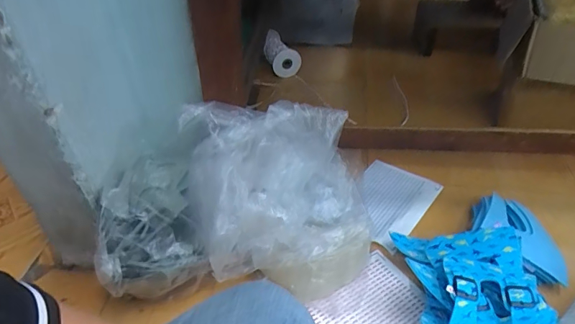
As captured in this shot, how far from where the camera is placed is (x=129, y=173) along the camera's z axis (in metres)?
0.629

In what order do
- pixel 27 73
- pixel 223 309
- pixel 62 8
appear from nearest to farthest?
pixel 223 309 → pixel 27 73 → pixel 62 8

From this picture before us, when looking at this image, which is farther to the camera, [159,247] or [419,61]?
[419,61]

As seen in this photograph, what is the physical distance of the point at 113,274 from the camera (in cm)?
55.2

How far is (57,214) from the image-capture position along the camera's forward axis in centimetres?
62.6

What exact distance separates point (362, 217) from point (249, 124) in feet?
0.708

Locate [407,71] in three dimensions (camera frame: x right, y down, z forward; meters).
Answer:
(0.345, -0.259, 1.202)

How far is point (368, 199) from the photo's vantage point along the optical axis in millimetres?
782

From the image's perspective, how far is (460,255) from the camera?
59.1 cm

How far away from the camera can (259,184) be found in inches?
24.19

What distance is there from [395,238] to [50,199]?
1.691ft

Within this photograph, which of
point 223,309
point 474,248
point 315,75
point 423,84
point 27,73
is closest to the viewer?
point 223,309

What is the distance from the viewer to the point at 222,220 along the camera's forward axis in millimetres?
548

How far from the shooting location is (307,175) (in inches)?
24.02

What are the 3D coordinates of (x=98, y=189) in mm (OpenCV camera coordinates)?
(-268, 38, 595)

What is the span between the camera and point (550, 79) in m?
0.816

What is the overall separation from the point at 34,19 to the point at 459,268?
0.643 metres

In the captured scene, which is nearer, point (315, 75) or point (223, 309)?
point (223, 309)

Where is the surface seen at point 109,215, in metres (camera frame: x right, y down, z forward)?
(-0.249, 0.075, 0.588)

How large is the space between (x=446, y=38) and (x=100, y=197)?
1.014 m

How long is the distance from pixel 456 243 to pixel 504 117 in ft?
1.377

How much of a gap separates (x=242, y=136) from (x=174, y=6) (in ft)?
0.738

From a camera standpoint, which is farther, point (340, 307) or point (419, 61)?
point (419, 61)
